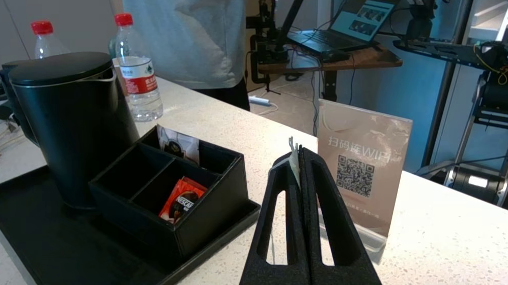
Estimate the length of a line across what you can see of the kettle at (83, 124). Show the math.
Actual span ≈ 12.6 cm
Edge pixels: (34, 142), (128, 109)
Apparent span = sqrt((128 - 34)^2 + (142 - 109)^2) = 100 px
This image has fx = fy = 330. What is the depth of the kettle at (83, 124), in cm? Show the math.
Distance from the camera = focal length * actual span / apparent span = 330 * 12.6 / 100 = 41.6 cm
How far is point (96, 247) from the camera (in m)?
0.408
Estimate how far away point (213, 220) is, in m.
0.384
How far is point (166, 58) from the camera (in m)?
1.009
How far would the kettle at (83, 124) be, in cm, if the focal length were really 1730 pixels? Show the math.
Distance from the camera = focal length * actual span / apparent span = 1730 * 12.6 / 100 = 218.0 cm
